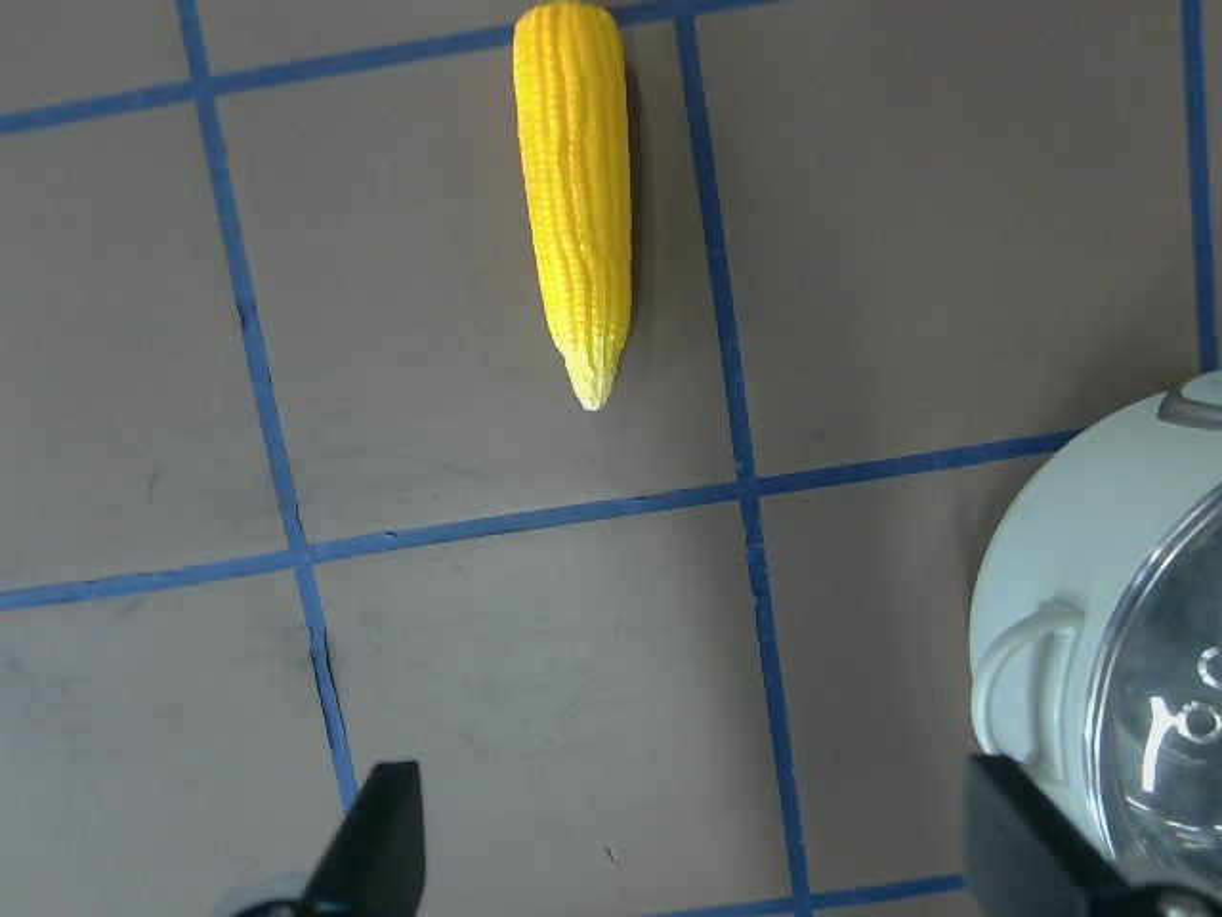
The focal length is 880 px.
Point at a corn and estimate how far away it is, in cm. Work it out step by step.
Location: (569, 90)
Edge pixels: (527, 209), (628, 201)
Size in the image = √((628 − 527)² + (209 − 201)²) = 101 px
Real size ≈ 4.7 cm
Depth = focal length × real size ÷ size in the image = 880 × 4.7 ÷ 101 = 41.0 cm
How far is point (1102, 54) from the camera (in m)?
0.43
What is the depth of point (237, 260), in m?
0.45
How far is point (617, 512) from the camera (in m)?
0.47
